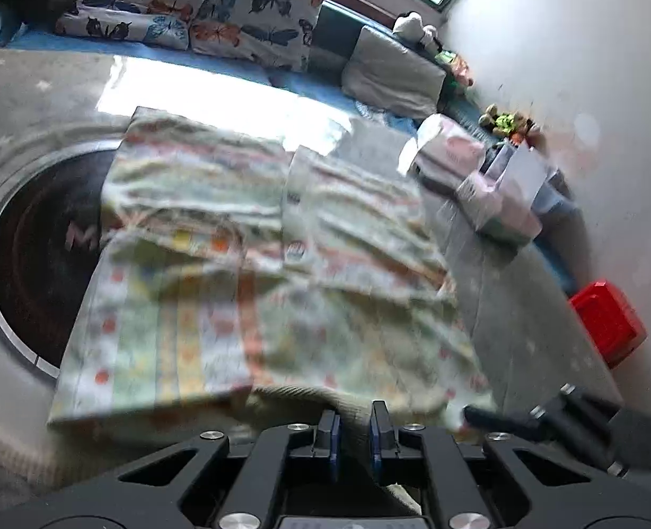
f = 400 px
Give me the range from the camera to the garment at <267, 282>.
25.5 cm.
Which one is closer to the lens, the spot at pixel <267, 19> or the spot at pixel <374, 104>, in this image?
The spot at pixel <267, 19>.
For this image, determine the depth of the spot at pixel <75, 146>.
28.3 cm.
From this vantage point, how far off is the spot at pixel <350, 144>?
52.8 cm.
